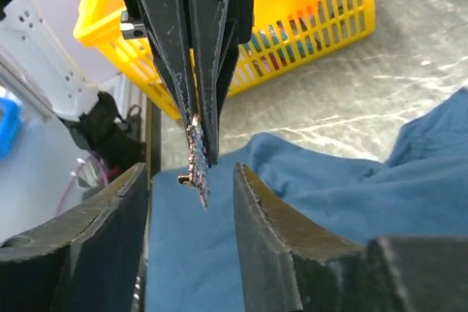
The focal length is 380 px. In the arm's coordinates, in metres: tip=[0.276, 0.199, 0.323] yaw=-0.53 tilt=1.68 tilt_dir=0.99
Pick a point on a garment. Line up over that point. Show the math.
Garment: pixel (440, 184)
Spot straight below the gripper: below the image
Gap right in the image: about 0.121 m
Gap up in the image: about 0.095 m
Image right, in the arm's axes = (cos(yaw), sin(yaw)) = (cos(-0.53), sin(-0.53)) = (0.863, -0.506)
Image up, in the arm's axes = (-sin(yaw), cos(yaw)) = (0.506, 0.863)
Move = gap right * image right + gap up * image up = 0.121 * (0.863, -0.506) + 0.095 * (0.506, 0.863) = (0.152, 0.021) m
Target = tip + move = (0.276, 0.199) + (0.152, 0.021) = (0.428, 0.220) m
Distance to move = sqrt(0.152^2 + 0.021^2) = 0.153 m
Lined up to begin with (within 0.02 m)? 0.153 >= 0.02, so no
